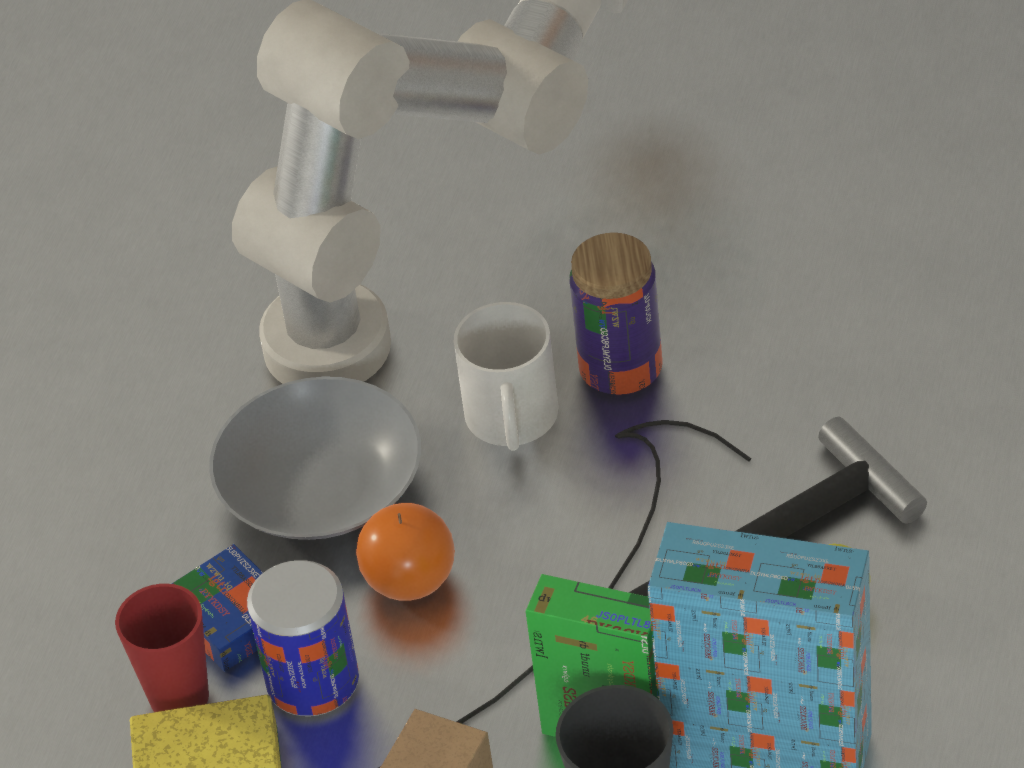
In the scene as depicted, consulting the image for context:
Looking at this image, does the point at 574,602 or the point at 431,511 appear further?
the point at 431,511

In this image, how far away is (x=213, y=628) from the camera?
8.689 ft

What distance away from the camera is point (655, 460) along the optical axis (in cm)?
276.2

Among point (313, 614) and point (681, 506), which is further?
point (681, 506)

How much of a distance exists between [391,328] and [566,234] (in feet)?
0.60

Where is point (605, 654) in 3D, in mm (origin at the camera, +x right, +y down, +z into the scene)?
(69, 201, 2480)

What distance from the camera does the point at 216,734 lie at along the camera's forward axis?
256.2 centimetres

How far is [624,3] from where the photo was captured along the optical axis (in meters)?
2.86

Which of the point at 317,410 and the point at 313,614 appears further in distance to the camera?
the point at 317,410

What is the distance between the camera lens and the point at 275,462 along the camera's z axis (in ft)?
9.17

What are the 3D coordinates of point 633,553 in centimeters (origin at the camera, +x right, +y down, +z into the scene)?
(9.8, 13.7, 269.6)

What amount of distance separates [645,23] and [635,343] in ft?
1.56

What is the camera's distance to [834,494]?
8.843 feet

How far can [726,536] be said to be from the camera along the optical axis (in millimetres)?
2417

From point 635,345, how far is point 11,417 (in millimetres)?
542

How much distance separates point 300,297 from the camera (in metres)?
2.79

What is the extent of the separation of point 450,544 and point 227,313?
38.0 cm
